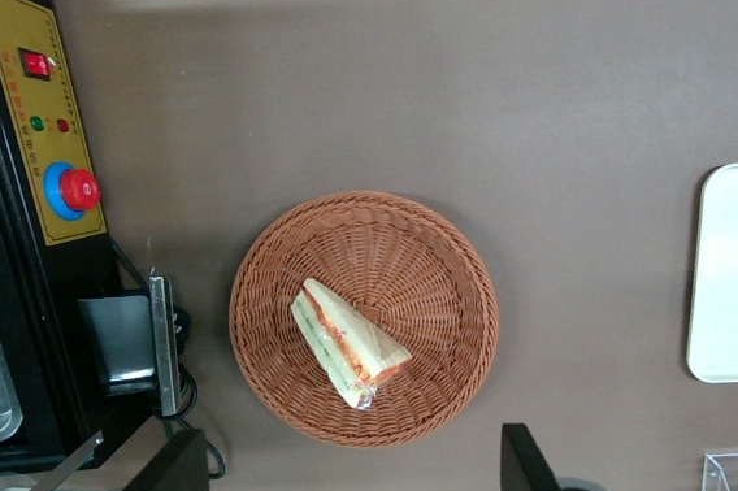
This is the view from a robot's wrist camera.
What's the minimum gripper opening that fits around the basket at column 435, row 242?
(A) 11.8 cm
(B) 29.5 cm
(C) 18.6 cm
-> B
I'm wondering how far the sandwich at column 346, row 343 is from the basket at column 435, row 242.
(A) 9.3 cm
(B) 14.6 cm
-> B
